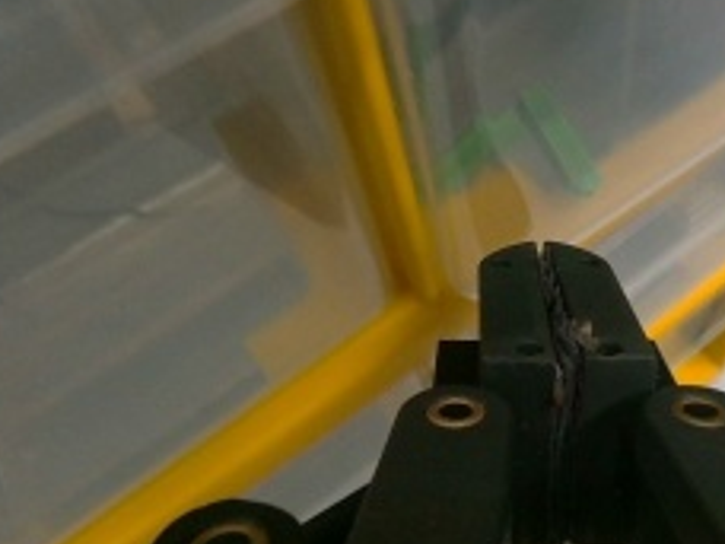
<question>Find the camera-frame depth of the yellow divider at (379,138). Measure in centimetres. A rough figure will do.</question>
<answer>Roughly 8 centimetres.</answer>
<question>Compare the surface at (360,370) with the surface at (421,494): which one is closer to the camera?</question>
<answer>The surface at (421,494).</answer>
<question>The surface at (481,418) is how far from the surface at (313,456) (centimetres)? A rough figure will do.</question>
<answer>Roughly 6 centimetres.</answer>
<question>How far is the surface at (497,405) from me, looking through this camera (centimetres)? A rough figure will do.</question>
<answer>Roughly 7 centimetres.</answer>
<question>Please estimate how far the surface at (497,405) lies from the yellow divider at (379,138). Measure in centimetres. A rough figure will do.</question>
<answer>Roughly 3 centimetres.</answer>
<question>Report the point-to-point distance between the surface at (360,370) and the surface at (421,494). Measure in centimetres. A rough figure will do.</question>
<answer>Roughly 5 centimetres.</answer>
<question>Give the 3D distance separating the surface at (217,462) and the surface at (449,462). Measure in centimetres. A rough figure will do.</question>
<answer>Roughly 6 centimetres.</answer>
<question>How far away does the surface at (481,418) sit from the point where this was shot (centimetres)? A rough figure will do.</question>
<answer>Roughly 7 centimetres.</answer>
